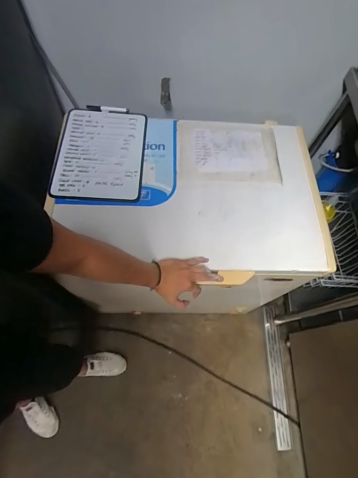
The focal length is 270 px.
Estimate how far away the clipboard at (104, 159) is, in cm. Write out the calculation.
Endpoints: (55, 155), (144, 155)
Real size ~ 24.9 cm
Size in pixels = 144 - 55 = 89 px
Depth = focal length * real size / size in pixels = 270 * 24.9 / 89 = 75.5 cm
